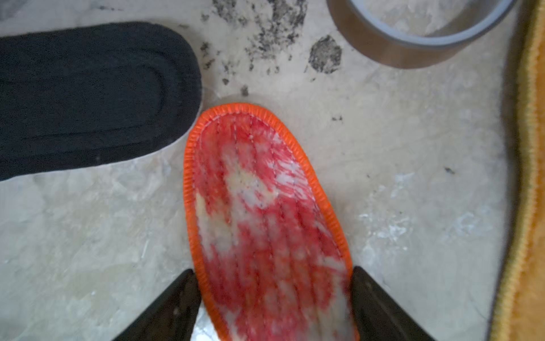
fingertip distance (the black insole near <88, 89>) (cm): 13.1
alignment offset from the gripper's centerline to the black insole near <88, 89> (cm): left by 9.6, then up by 7.9
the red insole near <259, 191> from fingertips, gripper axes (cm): left by 0.6, then up by 3.9, then forward by 1.4
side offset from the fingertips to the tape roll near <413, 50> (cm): right by 6.4
